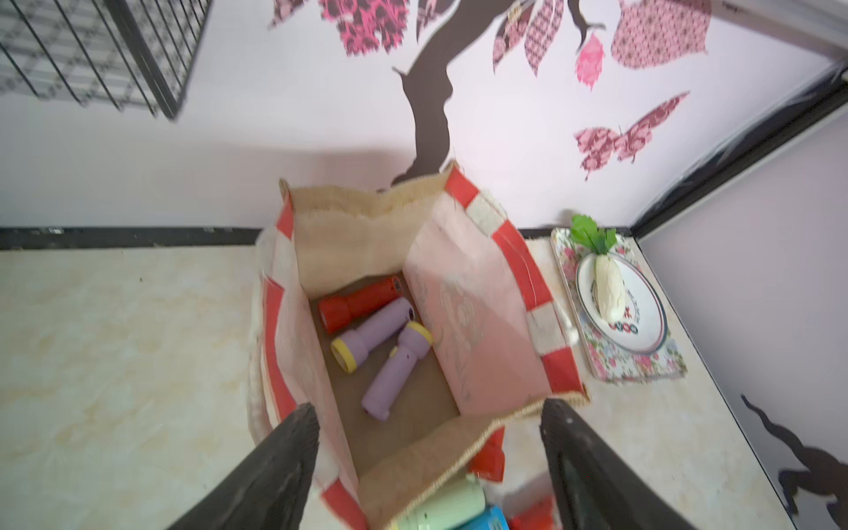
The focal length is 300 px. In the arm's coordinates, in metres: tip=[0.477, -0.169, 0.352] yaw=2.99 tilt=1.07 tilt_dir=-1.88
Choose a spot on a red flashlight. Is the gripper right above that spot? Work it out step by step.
Red flashlight: at (361, 303)
Spot straight below the gripper: (356, 451)
Offset right in the image: about -0.014 m
Offset up in the image: about 0.165 m
Image right, in the arm's axes = (cos(yaw), sin(yaw)) = (cos(2.99), sin(2.99)) = (-0.989, 0.151)
Image up, in the arm's axes = (-sin(yaw), cos(yaw)) = (-0.151, -0.989)
Move = offset right * image right + offset up * image up = -0.014 * (-0.989, 0.151) + 0.165 * (-0.151, -0.989) = (-0.011, -0.165) m
Goal = tip + move = (0.477, -0.169) + (-0.011, -0.165) = (0.466, -0.334) m
Length of the move = sqrt((-0.011)^2 + (-0.165)^2) = 0.165 m
Lined up (within 0.02 m)? 0.165 >= 0.02, so no
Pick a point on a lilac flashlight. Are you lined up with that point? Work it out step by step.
Lilac flashlight: at (373, 332)
Spot straight below the gripper: (356, 451)
Offset right in the image: about 0.006 m
Offset up in the image: about 0.126 m
Image right, in the arm's axes = (cos(yaw), sin(yaw)) = (cos(2.99), sin(2.99)) = (-0.989, 0.151)
Image up, in the arm's axes = (-sin(yaw), cos(yaw)) = (-0.151, -0.989)
Move = offset right * image right + offset up * image up = 0.006 * (-0.989, 0.151) + 0.126 * (-0.151, -0.989) = (-0.025, -0.124) m
Goal = tip + move = (0.477, -0.169) + (-0.025, -0.124) = (0.452, -0.293) m
Length of the move = sqrt((-0.025)^2 + (-0.124)^2) = 0.126 m
Lined up (within 0.02 m)? 0.126 >= 0.02, so no
